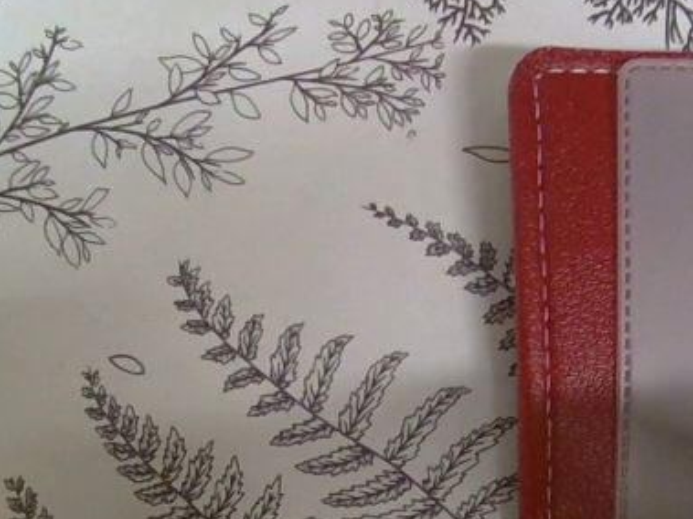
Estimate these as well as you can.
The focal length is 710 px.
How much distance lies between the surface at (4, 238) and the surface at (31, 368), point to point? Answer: Around 1.9 cm.
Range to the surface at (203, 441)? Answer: Estimated at 9.8 cm.
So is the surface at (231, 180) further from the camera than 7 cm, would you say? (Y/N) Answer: Y
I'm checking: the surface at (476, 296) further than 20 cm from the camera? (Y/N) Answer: N
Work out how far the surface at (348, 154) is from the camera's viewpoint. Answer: 10.5 cm.
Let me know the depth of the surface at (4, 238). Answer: It's about 10.5 cm away.
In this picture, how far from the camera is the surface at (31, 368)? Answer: About 10.1 cm.
